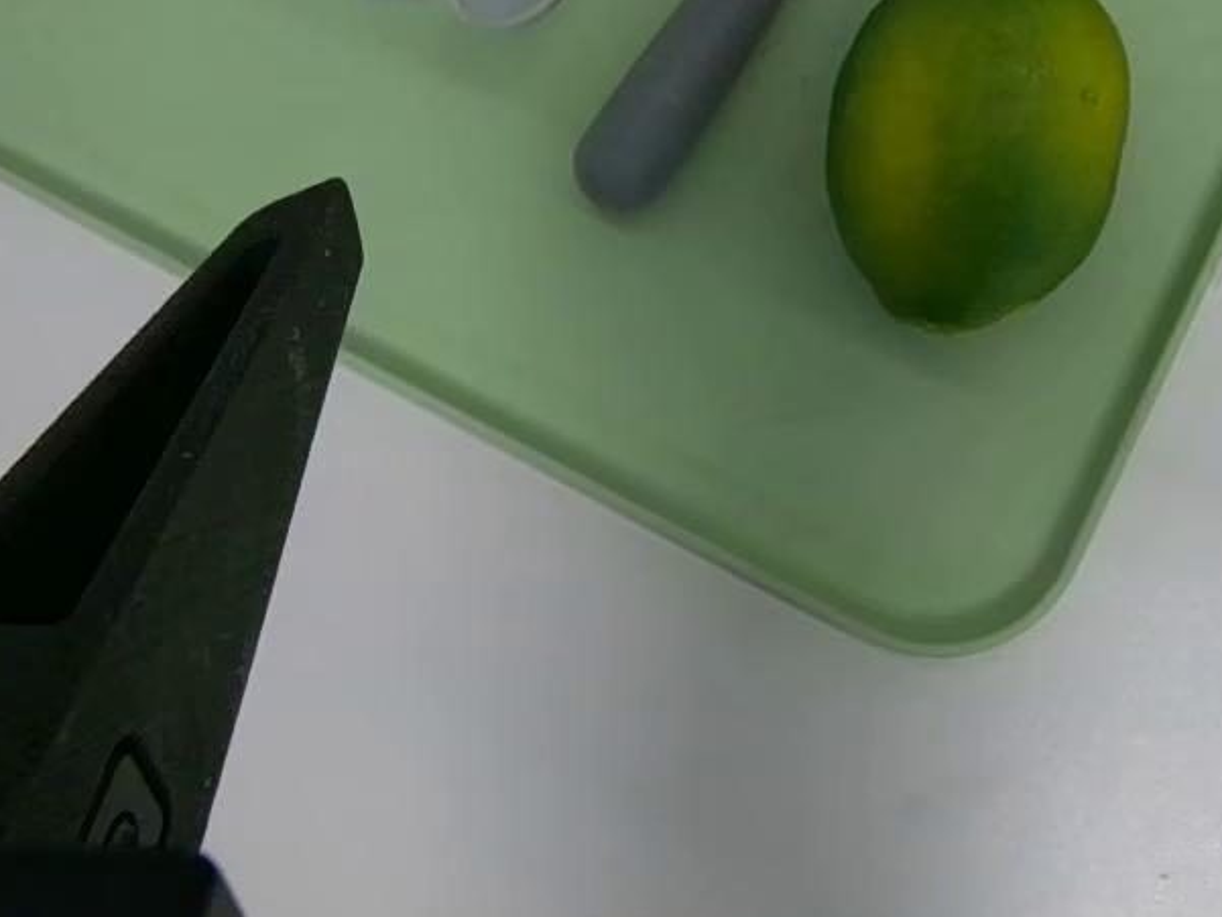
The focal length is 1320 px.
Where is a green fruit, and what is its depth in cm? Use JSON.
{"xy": [981, 96], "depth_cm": 26.4}
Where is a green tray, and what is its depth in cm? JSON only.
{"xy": [86, 11], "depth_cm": 37.2}
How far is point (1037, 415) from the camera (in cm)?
31.4
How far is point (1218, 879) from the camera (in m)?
0.292
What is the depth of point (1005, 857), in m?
0.299
